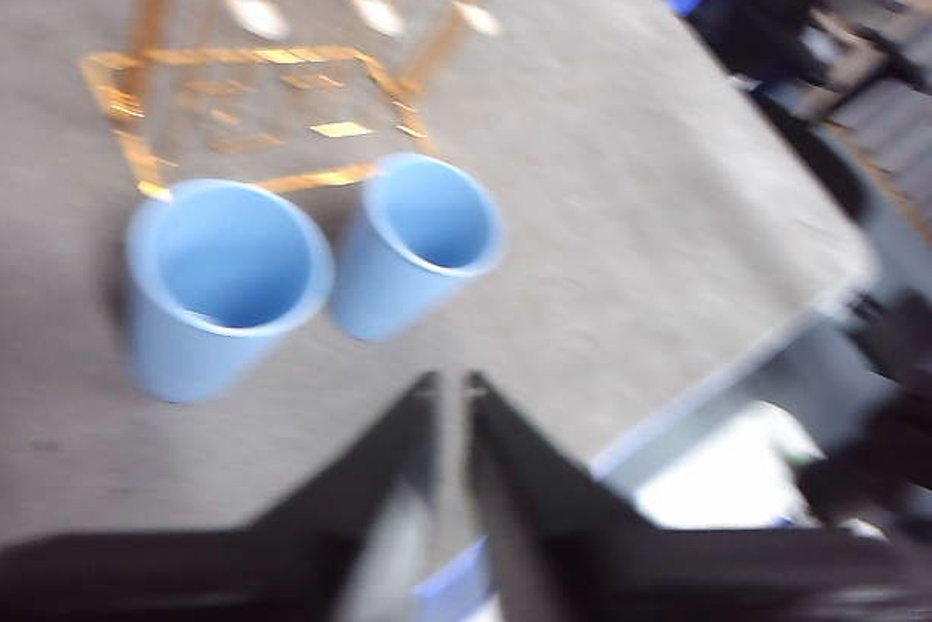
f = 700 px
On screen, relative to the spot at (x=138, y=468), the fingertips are higher.
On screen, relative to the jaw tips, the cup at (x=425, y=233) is higher.
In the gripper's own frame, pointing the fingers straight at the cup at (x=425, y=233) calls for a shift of 1.7cm left and 7.5cm down.
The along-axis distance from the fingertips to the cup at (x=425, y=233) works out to 31.6cm.
